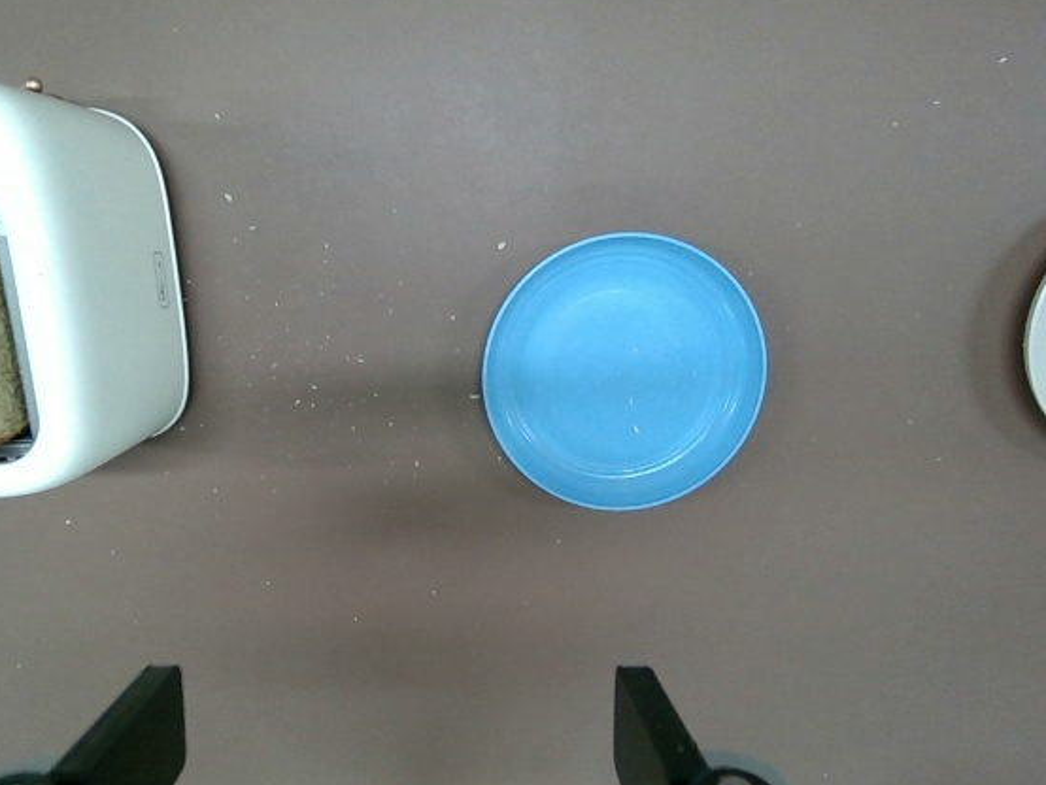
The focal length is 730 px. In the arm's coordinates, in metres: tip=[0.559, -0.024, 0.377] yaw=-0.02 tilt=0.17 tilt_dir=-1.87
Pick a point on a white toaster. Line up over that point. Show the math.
White toaster: at (93, 293)
Where the gripper would land: (459, 356)
Gap right in the image ≈ -0.196 m
Gap up in the image ≈ 0.062 m
Image right, in the arm's axes = (cos(yaw), sin(yaw)) = (cos(-0.02), sin(-0.02)) = (1.000, -0.020)
Image up, in the arm's axes = (-sin(yaw), cos(yaw)) = (0.020, 1.000)
Move = gap right × image right + gap up × image up = -0.196 × (1.000, -0.020) + 0.062 × (0.020, 1.000) = (-0.195, 0.066) m
Target = tip + move = (0.559, -0.024) + (-0.195, 0.066) = (0.364, 0.042) m
Length of the move = √((-0.195)² + 0.066²) = 0.206 m
Lined up before the move (within 0.02 m)? 0.206 ≥ 0.02, so no
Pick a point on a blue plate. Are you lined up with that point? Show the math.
Blue plate: at (625, 370)
Where the gripper would land: (459, 356)
Gap right in the image ≈ 0.121 m
Gap up in the image ≈ -0.010 m
Image right, in the arm's axes = (cos(yaw), sin(yaw)) = (cos(-0.02), sin(-0.02)) = (1.000, -0.020)
Image up, in the arm's axes = (-sin(yaw), cos(yaw)) = (0.020, 1.000)
Move = gap right × image right + gap up × image up = 0.121 × (1.000, -0.020) + (-0.010) × (0.020, 1.000) = (0.121, -0.012) m
Target = tip + move = (0.559, -0.024) + (0.121, -0.012) = (0.680, -0.036) m
Length of the move = √(0.121² + (-0.012)²) = 0.122 m
Lined up (within 0.02 m)? 0.122 ≥ 0.02, so no
